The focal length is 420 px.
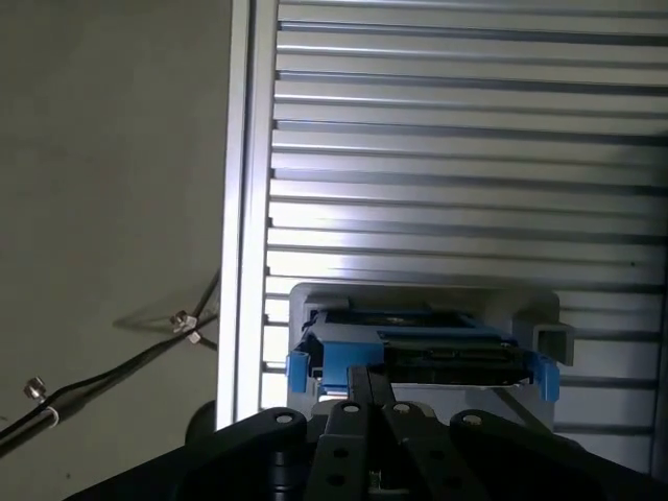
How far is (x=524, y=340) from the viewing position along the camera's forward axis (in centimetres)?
30.9

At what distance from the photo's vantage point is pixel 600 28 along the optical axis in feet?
1.09

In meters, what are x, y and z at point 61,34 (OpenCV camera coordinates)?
(-0.768, -0.624, 1.152)

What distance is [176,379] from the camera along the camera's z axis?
3.748ft

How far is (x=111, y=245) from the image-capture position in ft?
3.75

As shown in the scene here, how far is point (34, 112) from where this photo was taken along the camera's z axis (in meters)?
1.16

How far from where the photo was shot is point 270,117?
1.139 feet

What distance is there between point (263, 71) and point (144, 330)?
38.91 inches

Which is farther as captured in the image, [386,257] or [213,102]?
[213,102]

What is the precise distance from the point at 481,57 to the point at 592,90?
93mm

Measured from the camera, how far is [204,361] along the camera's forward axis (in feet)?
3.74

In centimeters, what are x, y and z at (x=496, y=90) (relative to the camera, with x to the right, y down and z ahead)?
(13.2, -13.5, 33.4)

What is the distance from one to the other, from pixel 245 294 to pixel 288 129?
0.466ft

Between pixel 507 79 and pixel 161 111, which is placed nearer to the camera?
pixel 507 79

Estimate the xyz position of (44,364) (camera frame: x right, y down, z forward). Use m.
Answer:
(-0.814, 0.305, 1.151)

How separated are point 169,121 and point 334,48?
0.94m

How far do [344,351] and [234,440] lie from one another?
97mm

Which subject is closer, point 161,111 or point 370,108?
point 370,108

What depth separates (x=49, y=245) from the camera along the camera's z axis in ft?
3.78

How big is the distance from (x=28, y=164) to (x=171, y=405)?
0.79m

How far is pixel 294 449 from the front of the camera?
103 millimetres
